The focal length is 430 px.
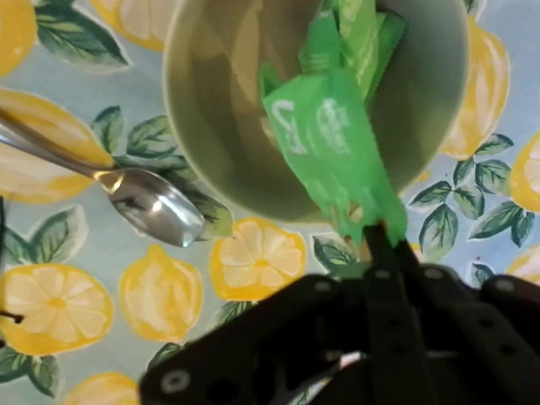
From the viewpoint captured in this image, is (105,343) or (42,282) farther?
(105,343)

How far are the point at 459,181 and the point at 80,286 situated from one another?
0.276 meters

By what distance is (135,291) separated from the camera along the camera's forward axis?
12.27 inches

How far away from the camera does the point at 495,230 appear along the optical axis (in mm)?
335

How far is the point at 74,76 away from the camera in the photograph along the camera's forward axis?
24.6cm

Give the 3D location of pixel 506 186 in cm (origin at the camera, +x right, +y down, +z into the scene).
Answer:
(18.0, -1.2, 31.8)

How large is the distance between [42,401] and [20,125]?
0.706 ft

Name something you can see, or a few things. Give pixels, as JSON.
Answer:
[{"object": "green sachet", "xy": [334, 131]}]

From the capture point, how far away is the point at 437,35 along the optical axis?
0.211m

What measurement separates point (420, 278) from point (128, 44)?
7.87 inches

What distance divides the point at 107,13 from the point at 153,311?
0.197m

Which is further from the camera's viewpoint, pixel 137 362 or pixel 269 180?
pixel 137 362

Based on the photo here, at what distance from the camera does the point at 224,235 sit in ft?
0.991

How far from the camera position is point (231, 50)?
9.63 inches

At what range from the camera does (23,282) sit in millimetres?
296

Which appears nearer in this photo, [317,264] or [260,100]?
[260,100]

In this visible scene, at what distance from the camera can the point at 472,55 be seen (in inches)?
10.54

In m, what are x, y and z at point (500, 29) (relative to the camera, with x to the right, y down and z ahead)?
(0.144, -0.109, 0.262)
